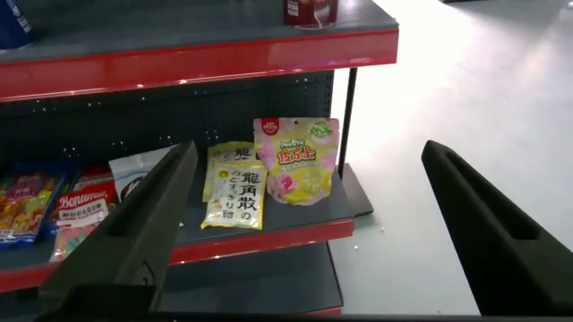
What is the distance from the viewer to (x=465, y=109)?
171.5 cm

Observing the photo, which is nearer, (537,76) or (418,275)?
(418,275)

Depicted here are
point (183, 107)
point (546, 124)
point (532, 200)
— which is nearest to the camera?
point (183, 107)

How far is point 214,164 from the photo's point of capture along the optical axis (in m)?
0.76

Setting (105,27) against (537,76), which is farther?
(537,76)

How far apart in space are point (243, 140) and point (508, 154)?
4.634 ft

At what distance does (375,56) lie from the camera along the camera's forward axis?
35.9cm

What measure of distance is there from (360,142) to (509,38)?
1.70m

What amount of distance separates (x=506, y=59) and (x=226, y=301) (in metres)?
2.35

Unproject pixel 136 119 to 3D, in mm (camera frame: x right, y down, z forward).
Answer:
(-376, -108, 730)

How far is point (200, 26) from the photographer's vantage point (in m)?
0.36

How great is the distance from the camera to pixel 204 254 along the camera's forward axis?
2.103 feet

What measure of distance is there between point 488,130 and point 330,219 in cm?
140.3

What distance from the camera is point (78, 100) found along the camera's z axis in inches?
26.40

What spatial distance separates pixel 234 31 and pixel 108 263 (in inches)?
12.75

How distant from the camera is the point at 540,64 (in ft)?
6.62

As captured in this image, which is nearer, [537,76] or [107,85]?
[107,85]

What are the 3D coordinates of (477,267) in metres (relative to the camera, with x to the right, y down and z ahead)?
(0.057, 0.032, 0.089)

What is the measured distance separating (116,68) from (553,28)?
3200mm

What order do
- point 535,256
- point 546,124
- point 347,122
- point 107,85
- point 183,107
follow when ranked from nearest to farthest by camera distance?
point 535,256 < point 107,85 < point 183,107 < point 347,122 < point 546,124

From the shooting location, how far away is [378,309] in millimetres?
1006

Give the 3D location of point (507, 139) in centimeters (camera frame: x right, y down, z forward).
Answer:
(116.7, -12.3, 156.5)

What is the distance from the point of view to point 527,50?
6.992 ft
